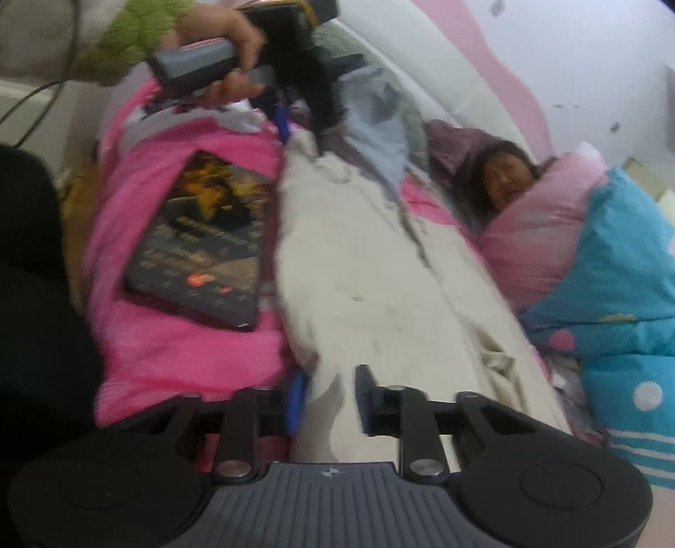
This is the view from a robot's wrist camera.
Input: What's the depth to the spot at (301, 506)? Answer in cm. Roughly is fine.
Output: about 5 centimetres
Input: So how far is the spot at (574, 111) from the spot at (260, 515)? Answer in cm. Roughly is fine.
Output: about 189 centimetres
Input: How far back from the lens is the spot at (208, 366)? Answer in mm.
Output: about 147 millimetres
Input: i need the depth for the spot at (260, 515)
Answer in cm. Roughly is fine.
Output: about 4 centimetres
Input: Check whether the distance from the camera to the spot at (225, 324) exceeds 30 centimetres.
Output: no
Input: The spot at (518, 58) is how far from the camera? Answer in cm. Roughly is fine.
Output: about 93 centimetres
